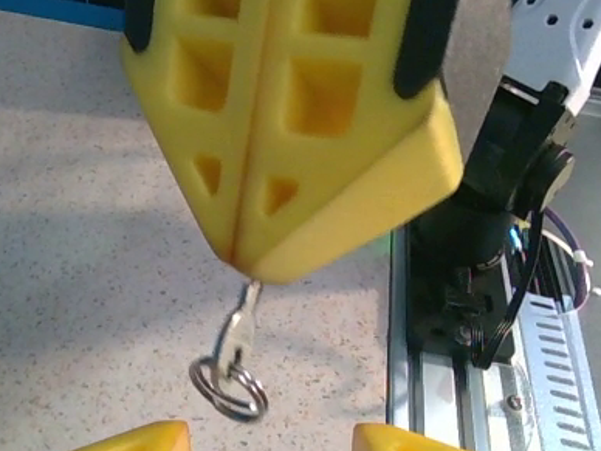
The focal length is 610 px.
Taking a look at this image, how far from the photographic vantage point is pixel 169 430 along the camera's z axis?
84 millimetres

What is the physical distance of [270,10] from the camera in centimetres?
8.2

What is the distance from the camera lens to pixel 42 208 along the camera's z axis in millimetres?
438

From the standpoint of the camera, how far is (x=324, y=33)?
8.7 centimetres

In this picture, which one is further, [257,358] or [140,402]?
[257,358]

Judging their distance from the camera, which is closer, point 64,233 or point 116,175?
point 64,233

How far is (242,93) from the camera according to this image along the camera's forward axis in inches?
3.33

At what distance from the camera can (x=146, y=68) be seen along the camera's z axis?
0.298 ft

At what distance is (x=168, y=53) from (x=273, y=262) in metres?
0.035

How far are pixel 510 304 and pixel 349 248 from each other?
0.340 meters

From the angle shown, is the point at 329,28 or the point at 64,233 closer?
the point at 329,28

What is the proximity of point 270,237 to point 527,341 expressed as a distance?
14.77 inches

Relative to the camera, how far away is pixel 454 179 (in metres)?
0.095

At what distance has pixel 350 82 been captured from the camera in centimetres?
8.2

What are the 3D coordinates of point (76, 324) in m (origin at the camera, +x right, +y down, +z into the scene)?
(-0.141, 0.062, 0.370)

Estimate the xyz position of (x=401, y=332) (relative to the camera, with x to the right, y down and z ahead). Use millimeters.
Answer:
(67, 71, 407)

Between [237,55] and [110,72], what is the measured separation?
551 millimetres
